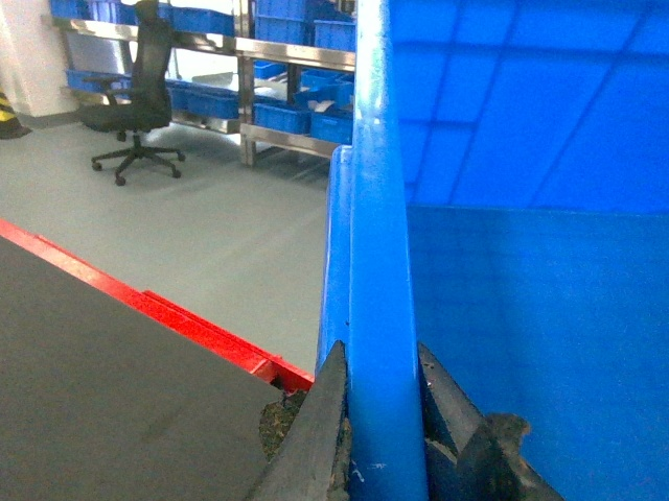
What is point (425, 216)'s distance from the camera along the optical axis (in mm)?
318

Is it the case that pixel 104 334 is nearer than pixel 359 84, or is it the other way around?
pixel 359 84

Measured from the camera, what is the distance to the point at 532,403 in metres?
0.241

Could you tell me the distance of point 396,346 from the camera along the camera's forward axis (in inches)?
3.52

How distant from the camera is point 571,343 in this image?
26.5cm

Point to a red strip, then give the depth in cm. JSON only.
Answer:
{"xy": [157, 302], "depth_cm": 54.4}

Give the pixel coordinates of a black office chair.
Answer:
(135,93)

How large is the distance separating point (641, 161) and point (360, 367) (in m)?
0.283

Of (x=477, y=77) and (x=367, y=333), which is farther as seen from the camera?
(x=477, y=77)

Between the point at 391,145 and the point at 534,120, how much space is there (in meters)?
0.163

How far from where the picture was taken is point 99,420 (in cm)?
39.9

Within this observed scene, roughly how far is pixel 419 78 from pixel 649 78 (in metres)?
0.124

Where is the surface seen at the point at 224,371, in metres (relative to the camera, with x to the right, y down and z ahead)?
(-0.128, 0.117, 0.445)

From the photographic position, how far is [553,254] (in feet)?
0.980

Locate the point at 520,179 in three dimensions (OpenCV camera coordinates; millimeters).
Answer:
(121, -57, 292)

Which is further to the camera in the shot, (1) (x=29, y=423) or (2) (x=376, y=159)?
(1) (x=29, y=423)

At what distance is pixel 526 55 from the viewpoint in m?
0.219

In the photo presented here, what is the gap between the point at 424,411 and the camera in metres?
0.082

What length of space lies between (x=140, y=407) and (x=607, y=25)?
1.539ft
